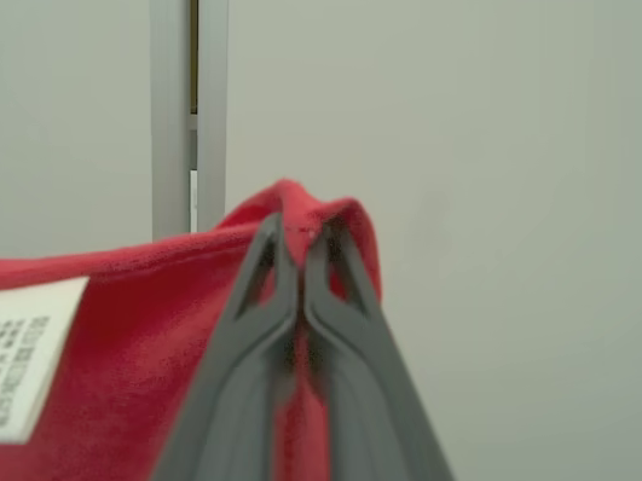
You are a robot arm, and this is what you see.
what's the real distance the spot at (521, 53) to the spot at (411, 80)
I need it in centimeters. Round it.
~10 centimetres
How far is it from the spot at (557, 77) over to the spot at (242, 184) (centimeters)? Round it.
~30 centimetres
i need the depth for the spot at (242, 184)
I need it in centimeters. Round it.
~58 centimetres
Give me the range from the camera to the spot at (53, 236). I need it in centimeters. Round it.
~63 centimetres
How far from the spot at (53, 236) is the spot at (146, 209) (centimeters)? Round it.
~11 centimetres
